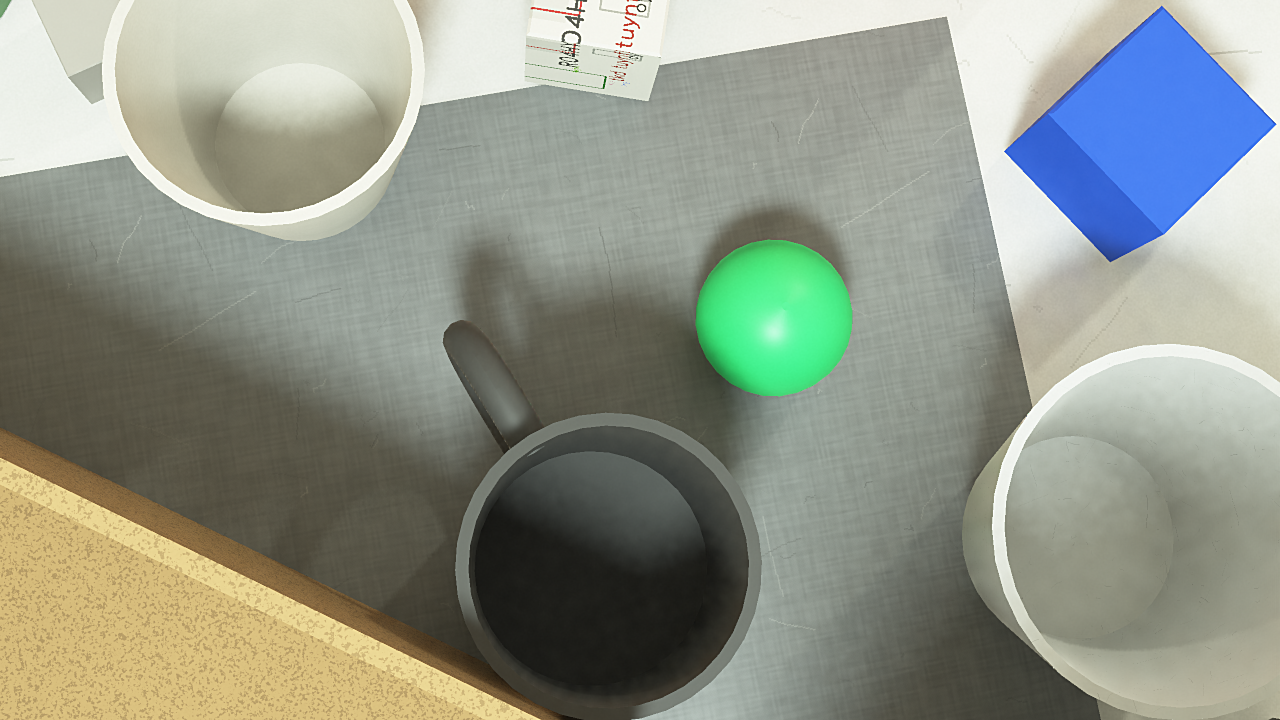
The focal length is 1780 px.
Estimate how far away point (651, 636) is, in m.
0.493
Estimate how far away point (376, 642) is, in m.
0.373
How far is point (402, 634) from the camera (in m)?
0.437
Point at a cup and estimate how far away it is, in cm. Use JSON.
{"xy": [266, 105], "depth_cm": 50.2}
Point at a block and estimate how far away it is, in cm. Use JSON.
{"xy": [1140, 137], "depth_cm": 47.9}
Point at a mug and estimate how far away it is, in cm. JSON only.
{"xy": [599, 553], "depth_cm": 49.4}
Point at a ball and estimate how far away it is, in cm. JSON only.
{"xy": [774, 317], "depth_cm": 46.7}
